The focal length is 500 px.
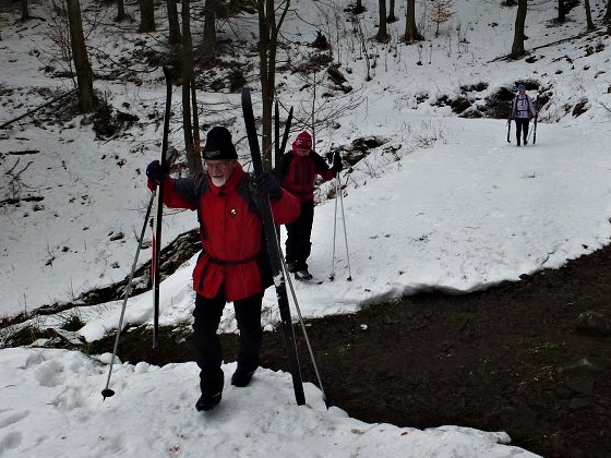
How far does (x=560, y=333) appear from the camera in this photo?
503cm

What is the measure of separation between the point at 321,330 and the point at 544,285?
2920 mm

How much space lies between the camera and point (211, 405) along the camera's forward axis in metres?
4.44

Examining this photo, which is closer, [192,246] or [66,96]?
[192,246]

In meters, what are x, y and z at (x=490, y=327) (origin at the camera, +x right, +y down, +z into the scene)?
(2.08, 1.10, 5.54)

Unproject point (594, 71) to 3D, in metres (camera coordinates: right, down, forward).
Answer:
(11.26, -6.14, 18.28)

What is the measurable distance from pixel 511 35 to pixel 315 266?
2273cm

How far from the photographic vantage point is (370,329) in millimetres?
6183

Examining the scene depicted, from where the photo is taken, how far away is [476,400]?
14.2 feet

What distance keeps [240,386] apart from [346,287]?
275 centimetres

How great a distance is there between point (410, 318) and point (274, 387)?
218 centimetres

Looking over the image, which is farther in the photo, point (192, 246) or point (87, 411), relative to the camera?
point (192, 246)

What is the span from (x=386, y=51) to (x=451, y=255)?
64.1 ft

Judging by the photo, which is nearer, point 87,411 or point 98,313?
point 87,411

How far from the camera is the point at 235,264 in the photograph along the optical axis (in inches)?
166

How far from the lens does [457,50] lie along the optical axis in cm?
2414

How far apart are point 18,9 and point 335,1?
20.2 metres

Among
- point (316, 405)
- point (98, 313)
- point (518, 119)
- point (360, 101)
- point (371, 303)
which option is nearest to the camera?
point (316, 405)

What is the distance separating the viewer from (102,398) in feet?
16.4

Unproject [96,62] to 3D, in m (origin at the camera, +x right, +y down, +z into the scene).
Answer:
(-10.16, -8.18, 25.06)

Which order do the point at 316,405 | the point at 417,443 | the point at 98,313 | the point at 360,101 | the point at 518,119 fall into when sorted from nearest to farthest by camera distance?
the point at 417,443
the point at 316,405
the point at 98,313
the point at 518,119
the point at 360,101

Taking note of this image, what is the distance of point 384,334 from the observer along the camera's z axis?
6.02m

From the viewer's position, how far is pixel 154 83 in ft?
75.7
